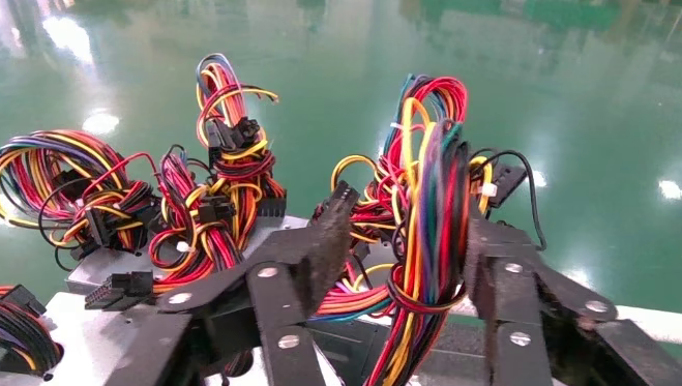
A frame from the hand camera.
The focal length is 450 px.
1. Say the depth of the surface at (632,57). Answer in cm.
305.8
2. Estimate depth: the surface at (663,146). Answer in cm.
223.0
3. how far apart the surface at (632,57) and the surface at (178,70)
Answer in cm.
302.5
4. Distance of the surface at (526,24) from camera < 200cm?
No
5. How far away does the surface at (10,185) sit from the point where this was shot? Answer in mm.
316
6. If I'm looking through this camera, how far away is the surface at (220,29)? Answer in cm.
314.8
